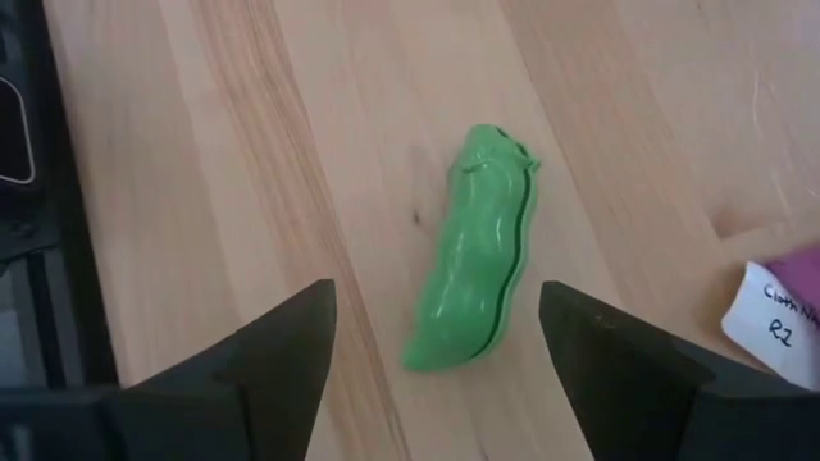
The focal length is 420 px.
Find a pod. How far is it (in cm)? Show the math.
Pixel: (474, 261)
Endpoints: (448, 367), (509, 134)
Apparent size = √((509 - 448)² + (367 - 134)²) = 241 px
True size ≈ 8.4 cm
Depth = focal length × true size / apparent size = 420 × 8.4 / 241 = 14.6 cm
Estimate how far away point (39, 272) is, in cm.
15.4
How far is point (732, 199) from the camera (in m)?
0.166
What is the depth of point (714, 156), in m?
0.169
